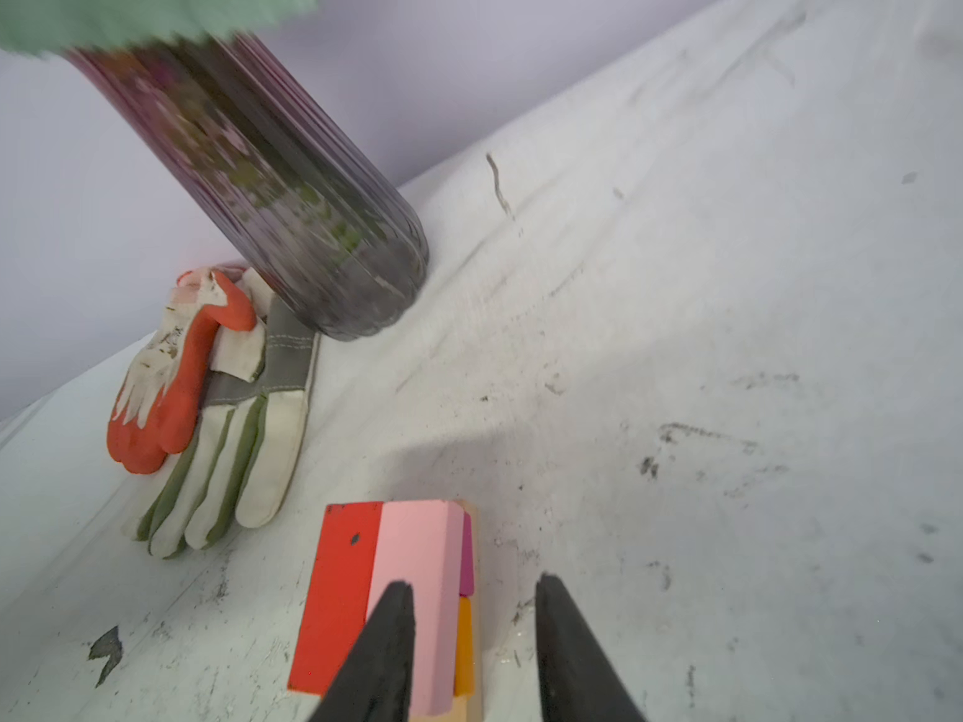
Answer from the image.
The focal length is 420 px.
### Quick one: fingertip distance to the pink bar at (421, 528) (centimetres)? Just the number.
6.1

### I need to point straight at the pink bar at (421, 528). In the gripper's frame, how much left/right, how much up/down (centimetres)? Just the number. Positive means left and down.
(1.6, 3.3)

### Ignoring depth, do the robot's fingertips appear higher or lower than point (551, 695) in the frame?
higher

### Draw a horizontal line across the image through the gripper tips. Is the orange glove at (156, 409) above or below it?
above

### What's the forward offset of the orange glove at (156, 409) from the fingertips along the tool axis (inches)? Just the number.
7.9

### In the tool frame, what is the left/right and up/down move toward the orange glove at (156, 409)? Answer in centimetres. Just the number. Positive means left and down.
(22.7, 8.2)

